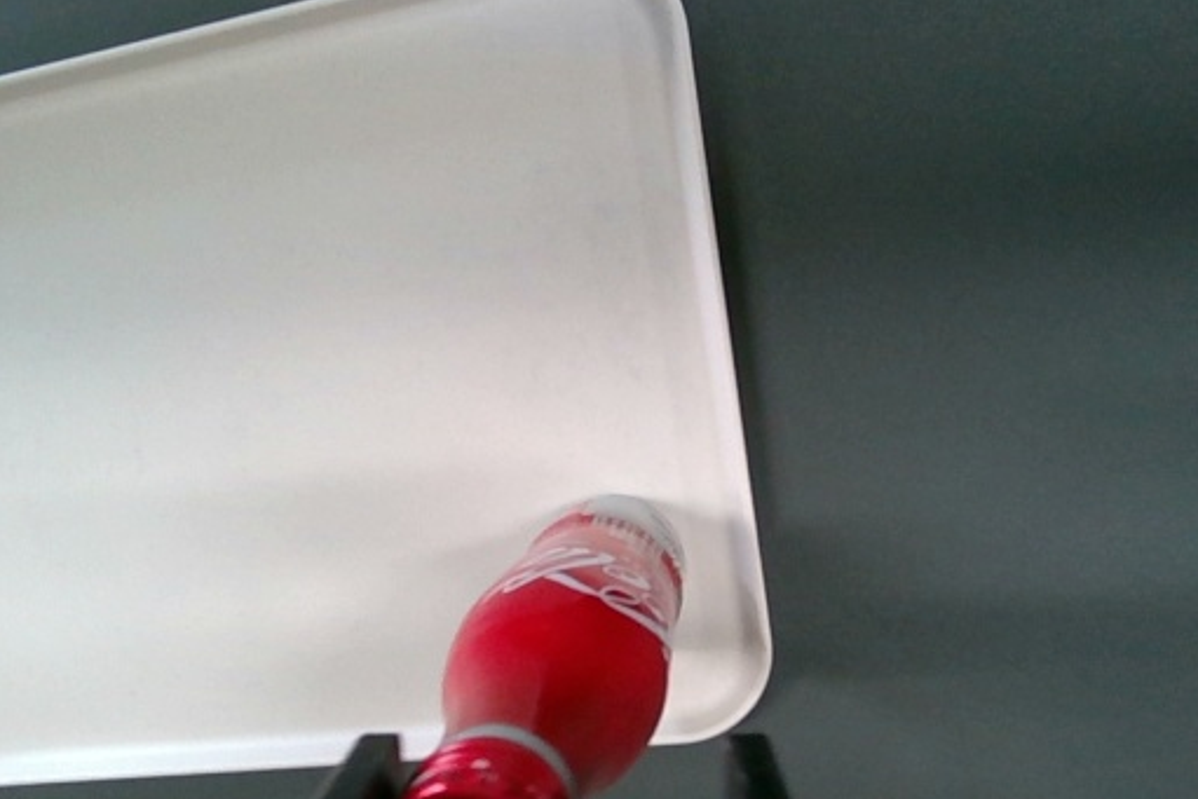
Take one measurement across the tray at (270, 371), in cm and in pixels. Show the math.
Actual size: about 27.1 cm
Edges: (269, 13), (316, 763)
Size in pixels = sqrt((316 - 269)^2 + (763 - 13)^2) = 751 px
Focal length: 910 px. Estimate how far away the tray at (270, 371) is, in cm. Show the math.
Depth = focal length * actual size / size in pixels = 910 * 27.1 / 751 = 32.8 cm
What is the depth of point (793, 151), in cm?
28.7
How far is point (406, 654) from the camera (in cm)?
33.3
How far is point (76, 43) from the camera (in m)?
0.319
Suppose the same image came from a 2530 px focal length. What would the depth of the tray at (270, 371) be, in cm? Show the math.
Depth = focal length * actual size / size in pixels = 2530 * 27.1 / 751 = 91.3 cm
